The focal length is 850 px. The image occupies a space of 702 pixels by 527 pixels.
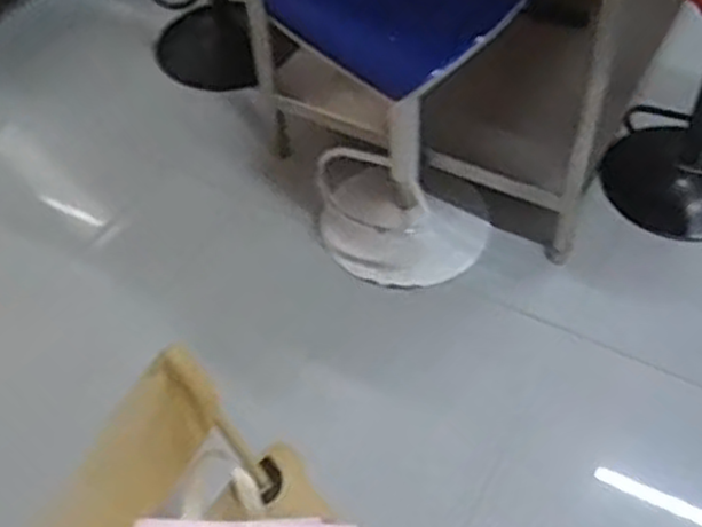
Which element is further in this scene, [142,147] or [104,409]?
[142,147]

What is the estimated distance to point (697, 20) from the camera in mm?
1681

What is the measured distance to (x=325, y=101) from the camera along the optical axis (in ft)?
6.257

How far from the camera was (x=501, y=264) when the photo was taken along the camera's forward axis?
5.756 feet

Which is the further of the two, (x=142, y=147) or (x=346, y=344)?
(x=142, y=147)

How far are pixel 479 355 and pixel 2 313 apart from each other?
3.117 feet

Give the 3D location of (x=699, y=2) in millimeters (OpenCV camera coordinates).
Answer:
(631, -468, 1520)

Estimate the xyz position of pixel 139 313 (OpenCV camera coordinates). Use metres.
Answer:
(-0.418, 0.105, 1.766)

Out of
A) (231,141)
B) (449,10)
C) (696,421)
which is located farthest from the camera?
(231,141)

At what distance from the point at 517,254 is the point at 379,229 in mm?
310

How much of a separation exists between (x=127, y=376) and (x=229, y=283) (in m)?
0.270

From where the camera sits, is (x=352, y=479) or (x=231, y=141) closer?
(x=352, y=479)

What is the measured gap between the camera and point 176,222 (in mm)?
1861

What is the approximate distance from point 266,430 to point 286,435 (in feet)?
0.138

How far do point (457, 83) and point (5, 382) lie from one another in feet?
3.395

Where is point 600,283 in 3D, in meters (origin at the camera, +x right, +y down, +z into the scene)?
(0.540, 0.044, 1.792)

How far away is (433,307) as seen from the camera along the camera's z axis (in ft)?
5.709

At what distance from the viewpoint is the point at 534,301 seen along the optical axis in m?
1.723

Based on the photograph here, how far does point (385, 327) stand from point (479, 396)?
24.0 centimetres

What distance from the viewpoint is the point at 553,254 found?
179.6 centimetres

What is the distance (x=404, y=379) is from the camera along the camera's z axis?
1707mm

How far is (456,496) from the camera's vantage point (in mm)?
1643

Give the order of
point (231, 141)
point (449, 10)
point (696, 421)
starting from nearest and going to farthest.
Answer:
point (449, 10) → point (696, 421) → point (231, 141)
